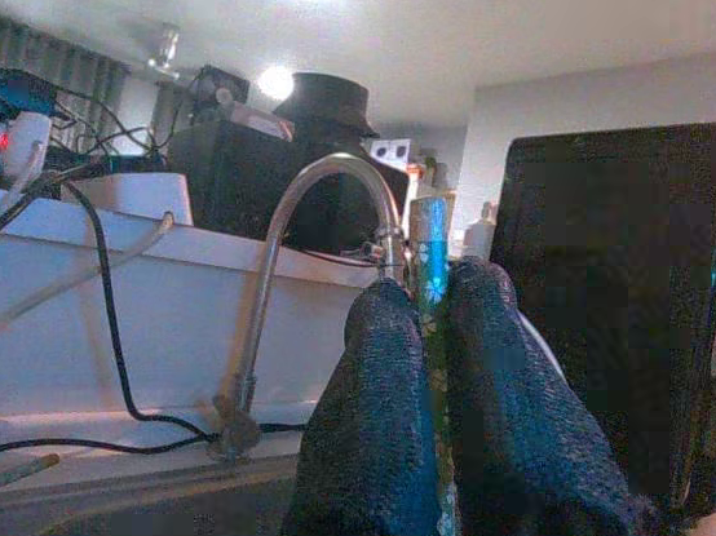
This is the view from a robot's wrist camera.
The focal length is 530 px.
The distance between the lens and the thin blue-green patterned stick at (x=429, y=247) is 9.9 cm.
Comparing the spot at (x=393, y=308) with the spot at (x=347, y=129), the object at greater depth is the spot at (x=347, y=129).
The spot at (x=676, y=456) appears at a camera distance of 47.0 cm.
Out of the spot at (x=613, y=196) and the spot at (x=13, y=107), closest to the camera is the spot at (x=13, y=107).
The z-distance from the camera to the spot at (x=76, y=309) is 46.4 cm.
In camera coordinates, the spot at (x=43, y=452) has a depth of 45.4 cm.
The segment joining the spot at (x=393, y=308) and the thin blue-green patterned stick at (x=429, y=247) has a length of 1.8 cm.
